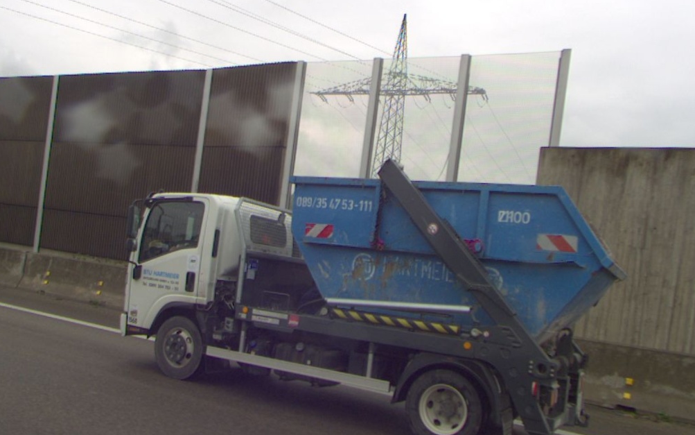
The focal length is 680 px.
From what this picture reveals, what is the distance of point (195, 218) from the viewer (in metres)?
8.06

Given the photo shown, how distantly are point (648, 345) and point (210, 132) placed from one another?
1126cm

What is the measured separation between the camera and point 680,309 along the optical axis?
39.6 ft

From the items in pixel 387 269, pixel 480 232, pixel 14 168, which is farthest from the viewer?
pixel 14 168

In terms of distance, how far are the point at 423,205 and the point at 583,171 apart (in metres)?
7.12

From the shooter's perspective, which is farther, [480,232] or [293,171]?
[293,171]

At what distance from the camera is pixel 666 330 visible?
12124 mm

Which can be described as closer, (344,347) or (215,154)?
(344,347)

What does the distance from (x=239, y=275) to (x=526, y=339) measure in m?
3.25

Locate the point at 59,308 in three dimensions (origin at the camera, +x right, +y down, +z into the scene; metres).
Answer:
(-6.03, 1.82, 13.74)

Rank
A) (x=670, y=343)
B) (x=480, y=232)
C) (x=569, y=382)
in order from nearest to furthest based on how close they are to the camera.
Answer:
(x=569, y=382) < (x=480, y=232) < (x=670, y=343)

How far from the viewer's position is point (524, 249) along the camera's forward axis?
6.43 meters

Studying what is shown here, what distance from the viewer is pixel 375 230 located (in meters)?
7.20

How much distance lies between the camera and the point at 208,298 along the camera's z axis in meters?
7.93

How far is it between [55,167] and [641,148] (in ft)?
52.8

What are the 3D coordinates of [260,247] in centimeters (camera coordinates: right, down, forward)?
(-100, 33, 772)

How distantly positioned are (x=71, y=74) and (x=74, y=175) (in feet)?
9.98

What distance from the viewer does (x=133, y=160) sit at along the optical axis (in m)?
18.9

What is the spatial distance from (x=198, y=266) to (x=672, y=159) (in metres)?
8.63

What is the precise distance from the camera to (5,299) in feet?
45.7

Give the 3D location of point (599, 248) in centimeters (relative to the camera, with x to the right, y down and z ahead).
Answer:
(222, 28, 631)

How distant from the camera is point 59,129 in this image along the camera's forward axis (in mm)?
20437

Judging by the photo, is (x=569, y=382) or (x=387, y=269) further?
(x=387, y=269)
